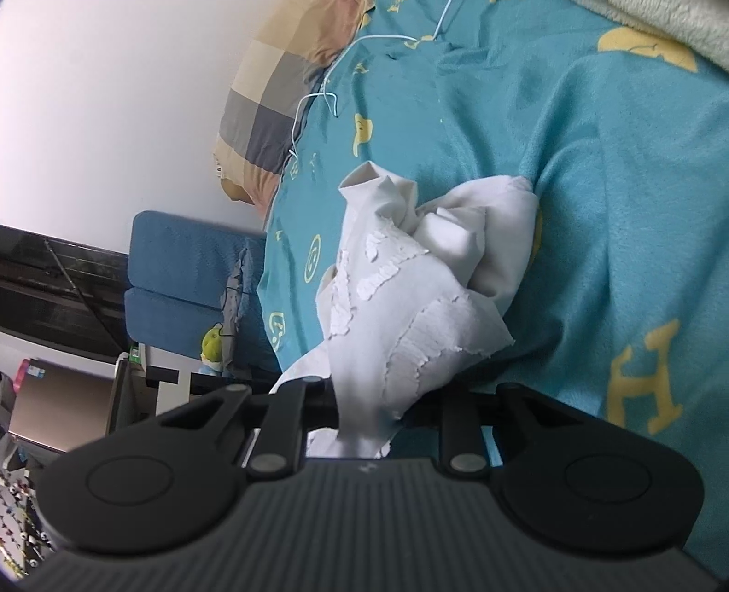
Query: Is the surface at (x=584, y=327) nearer to the camera than the surface at (x=278, y=11), or the other way round?
Result: surface at (x=584, y=327)
Query: For this image, is the camera closer to the surface at (x=177, y=95) or not, when compared with the surface at (x=347, y=477)? (Y/N)
Result: N
Query: For this image, determine the depth of the surface at (x=261, y=289). Report lengths in cm.
Result: 73.0
